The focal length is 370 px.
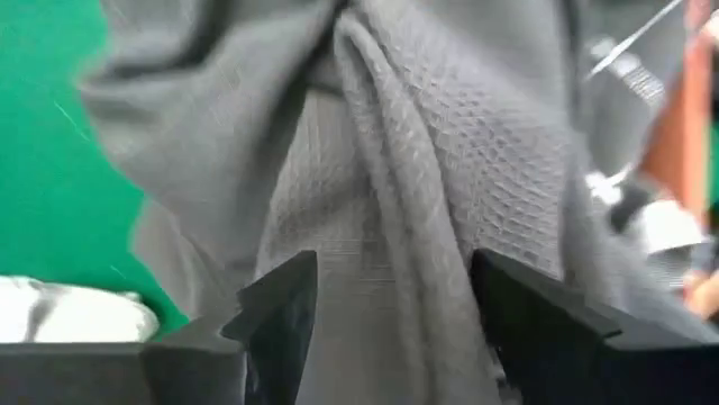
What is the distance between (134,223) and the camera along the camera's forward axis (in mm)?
262

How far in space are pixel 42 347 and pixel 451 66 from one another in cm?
10.0

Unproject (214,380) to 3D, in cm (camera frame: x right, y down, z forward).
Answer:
(-2.0, 2.3, 4.8)

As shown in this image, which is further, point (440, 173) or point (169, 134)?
point (169, 134)

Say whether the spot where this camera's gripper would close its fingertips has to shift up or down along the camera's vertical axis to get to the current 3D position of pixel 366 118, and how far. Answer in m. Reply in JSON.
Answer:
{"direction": "up", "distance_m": 0.041}

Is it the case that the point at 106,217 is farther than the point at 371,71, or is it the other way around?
the point at 106,217

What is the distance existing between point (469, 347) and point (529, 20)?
0.099m

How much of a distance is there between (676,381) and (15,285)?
0.350 metres

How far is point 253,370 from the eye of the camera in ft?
0.196

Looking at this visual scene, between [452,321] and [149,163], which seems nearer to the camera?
[452,321]

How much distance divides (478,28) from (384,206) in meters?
0.065

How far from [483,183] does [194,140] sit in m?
0.096

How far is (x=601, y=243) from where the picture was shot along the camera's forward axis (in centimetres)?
11.5

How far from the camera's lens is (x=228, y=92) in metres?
0.123

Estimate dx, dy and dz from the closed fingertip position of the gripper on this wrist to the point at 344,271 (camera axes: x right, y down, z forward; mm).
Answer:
(-17, 2, 2)

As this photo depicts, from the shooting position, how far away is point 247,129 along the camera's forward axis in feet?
0.399

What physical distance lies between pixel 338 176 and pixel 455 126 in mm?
37

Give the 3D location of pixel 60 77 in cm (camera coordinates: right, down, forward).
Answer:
(-22.0, -9.2, 25.9)

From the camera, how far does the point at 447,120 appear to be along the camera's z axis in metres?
0.097

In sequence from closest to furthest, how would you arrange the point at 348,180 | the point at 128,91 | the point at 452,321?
the point at 452,321 < the point at 348,180 < the point at 128,91

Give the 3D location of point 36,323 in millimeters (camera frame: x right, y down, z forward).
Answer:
(-217, 79, 238)

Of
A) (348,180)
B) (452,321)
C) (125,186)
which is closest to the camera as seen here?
(452,321)

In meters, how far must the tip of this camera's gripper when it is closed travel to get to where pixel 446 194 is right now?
0.027

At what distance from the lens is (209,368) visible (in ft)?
0.152

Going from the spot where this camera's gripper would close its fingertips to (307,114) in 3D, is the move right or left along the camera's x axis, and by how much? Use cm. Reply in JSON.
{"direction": "left", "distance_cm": 2.8}

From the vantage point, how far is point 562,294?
76mm

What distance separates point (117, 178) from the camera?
26.1 cm
